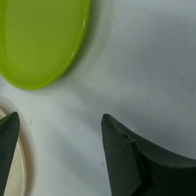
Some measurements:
Query: How big is the gap between the gripper tips and the lime green plate near (37, 21)?
Result: 115 mm.
